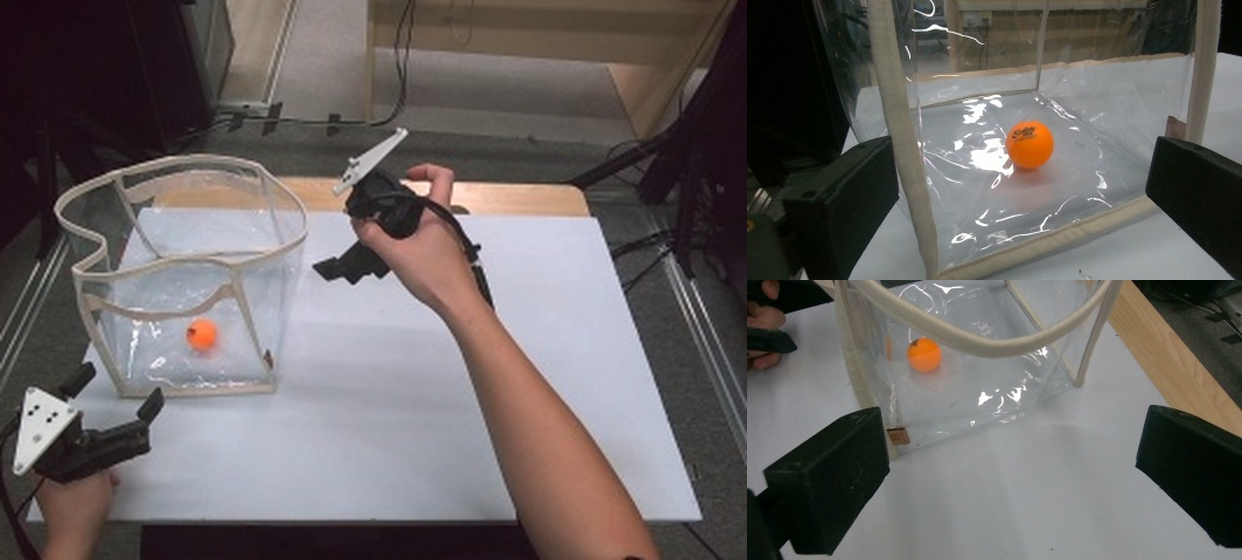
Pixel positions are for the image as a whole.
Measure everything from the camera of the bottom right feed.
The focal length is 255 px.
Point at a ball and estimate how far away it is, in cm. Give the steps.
Location: (923, 355)
Edge pixels: (907, 355), (941, 355)
Size in the image = 941 - 907 = 34 px
Physical size ~ 4.5 cm
Depth = focal length * physical size / size in the image = 255 * 4.5 / 34 = 33.8 cm
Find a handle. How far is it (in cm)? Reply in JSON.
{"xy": [981, 342], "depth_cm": 10.5}
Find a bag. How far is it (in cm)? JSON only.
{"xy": [981, 390], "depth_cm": 32.1}
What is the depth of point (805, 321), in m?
0.36
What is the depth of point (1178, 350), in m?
0.37
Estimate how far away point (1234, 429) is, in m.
0.32
